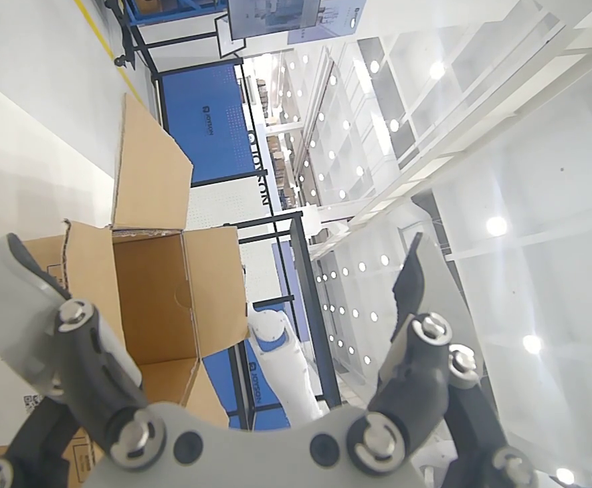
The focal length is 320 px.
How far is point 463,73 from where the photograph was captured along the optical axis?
450.9cm

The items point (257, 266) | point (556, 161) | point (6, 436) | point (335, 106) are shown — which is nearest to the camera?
point (6, 436)

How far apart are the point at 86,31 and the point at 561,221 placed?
5.502 m

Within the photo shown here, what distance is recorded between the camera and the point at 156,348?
0.535 metres

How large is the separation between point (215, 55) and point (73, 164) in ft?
11.739

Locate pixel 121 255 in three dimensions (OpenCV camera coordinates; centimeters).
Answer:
(-30.9, 2.1, 53.8)

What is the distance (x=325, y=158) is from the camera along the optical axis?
5972mm

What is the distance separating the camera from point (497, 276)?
15.519ft

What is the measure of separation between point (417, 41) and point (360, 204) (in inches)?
107.65

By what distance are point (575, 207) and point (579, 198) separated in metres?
0.116

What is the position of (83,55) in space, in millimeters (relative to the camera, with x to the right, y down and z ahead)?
(-1393, -1249, 1852)

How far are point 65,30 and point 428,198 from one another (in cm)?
576.6

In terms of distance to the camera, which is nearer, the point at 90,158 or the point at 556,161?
the point at 90,158

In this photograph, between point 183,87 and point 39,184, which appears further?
point 183,87

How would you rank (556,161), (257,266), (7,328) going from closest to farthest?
(7,328) < (257,266) < (556,161)

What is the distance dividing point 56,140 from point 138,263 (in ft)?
0.781

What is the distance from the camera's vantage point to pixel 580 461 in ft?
14.457

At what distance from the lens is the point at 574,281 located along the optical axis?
430.1 centimetres

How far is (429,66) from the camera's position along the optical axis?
4.862 metres

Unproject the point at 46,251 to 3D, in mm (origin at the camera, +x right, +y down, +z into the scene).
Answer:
(-218, 8, 254)

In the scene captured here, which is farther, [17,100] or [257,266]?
[257,266]

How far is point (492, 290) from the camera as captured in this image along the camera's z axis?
4.790m

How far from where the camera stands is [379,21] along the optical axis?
3571mm
